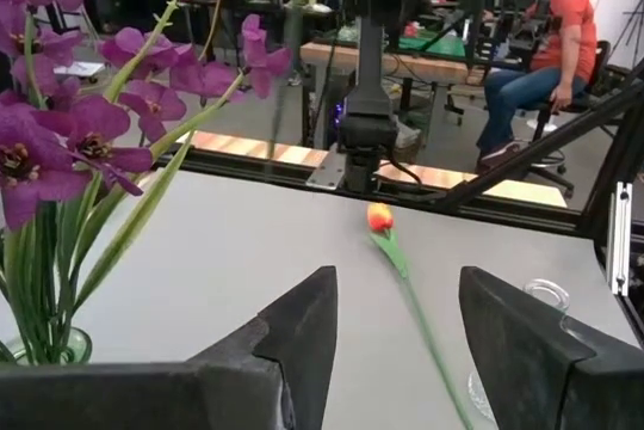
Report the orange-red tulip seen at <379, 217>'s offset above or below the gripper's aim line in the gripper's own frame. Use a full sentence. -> For the arm to point straight at the orange-red tulip seen at <379, 217>, its up/down shift in the tool frame is 5.2 inches down.
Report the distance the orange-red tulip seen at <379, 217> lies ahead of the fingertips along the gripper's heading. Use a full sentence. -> The axial distance from the jaws to the orange-red tulip seen at <379, 217> is 16.6 inches.
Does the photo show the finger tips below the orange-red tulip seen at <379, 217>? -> Yes.
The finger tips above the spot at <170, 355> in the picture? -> Yes.
